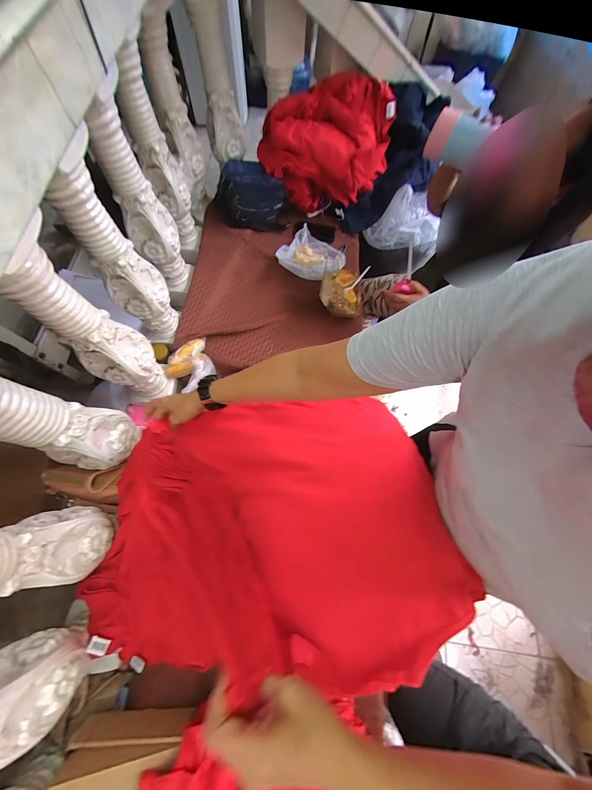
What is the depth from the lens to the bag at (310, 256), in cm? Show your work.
Edges: (295, 234), (341, 269)
Real span across the view ≈ 21.8 cm
Span in pixels = √((341 − 295)² + (269 − 234)²) = 58 px
Focal length ≈ 260 px
Depth = focal length × real span / span in pixels = 260 × 21.8 / 58 = 97.7 cm
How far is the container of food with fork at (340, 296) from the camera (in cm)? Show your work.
Edges: (343, 268), (343, 317)
Real span across the view ≈ 17.6 cm
Span in pixels = 317 − 268 = 49 px
Depth = focal length × real span / span in pixels = 260 × 17.6 / 49 = 93.4 cm
